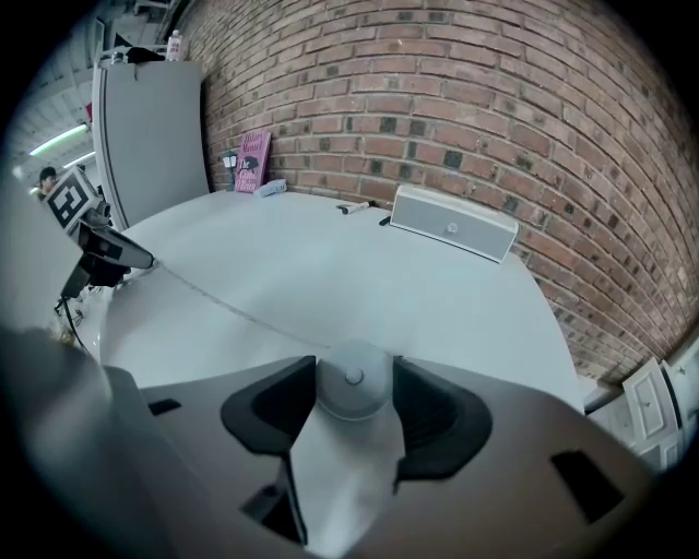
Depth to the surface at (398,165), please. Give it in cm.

Looks like 38.2 cm.

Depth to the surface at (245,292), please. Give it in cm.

I'd estimate 16.5 cm.

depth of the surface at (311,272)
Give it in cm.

It's 20.0 cm away.

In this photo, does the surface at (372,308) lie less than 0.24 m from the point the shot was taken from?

Yep

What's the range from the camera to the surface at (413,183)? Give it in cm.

39.3 cm, roughly.

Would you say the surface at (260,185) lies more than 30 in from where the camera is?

Nope

